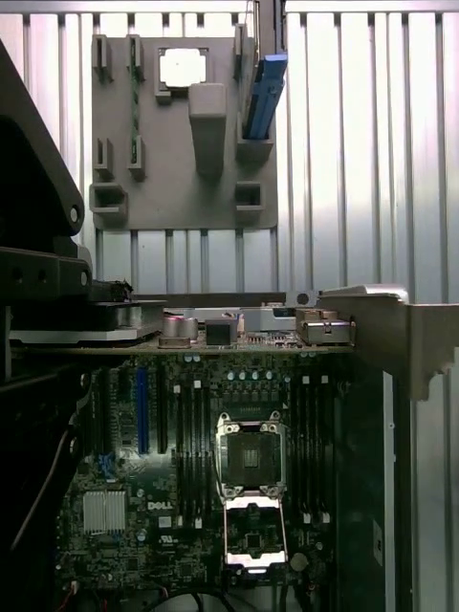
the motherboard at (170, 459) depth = 40.8 cm
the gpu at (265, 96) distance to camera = 31.3 cm
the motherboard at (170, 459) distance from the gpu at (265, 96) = 36.8 cm
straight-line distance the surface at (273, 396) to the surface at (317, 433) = 6.5 cm
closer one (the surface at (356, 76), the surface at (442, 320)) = the surface at (442, 320)
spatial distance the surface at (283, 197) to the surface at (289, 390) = 21.9 cm
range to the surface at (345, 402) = 37.6 cm
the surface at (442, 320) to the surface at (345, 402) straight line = 30.1 cm
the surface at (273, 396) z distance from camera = 40.6 cm
